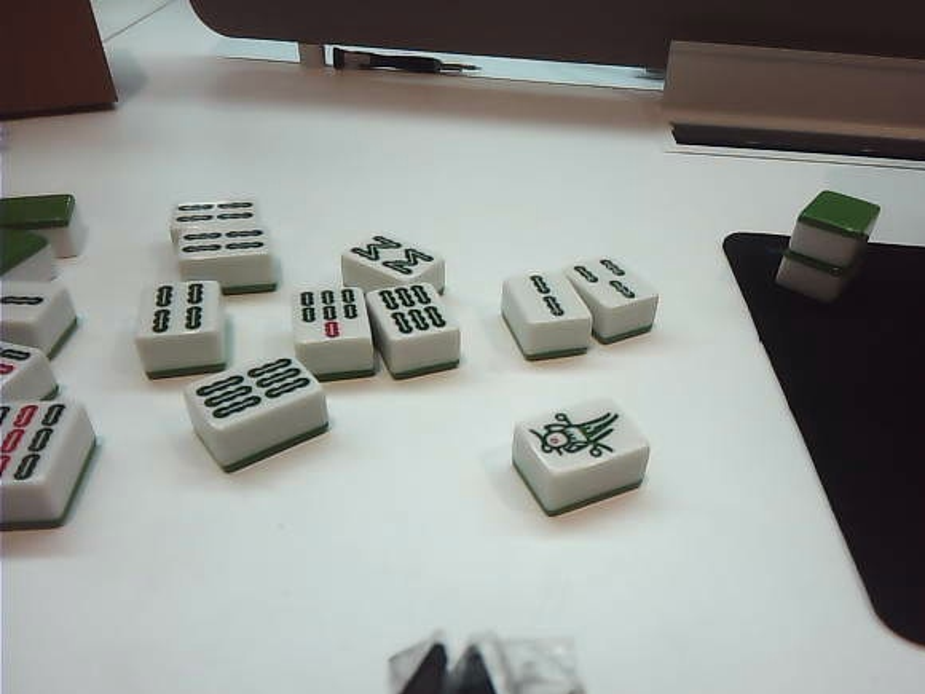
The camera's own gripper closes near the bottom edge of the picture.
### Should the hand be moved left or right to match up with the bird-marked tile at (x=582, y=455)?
To bring the tool in line with the bird-marked tile at (x=582, y=455), nudge it right.

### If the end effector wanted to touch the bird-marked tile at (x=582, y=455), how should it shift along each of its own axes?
The TCP reaches the bird-marked tile at (x=582, y=455) after a tool-frame translation of 2.9 centimetres to the right, 7.1 centimetres down and 15.3 centimetres forward.

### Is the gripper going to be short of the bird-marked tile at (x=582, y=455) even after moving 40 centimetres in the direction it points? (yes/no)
no

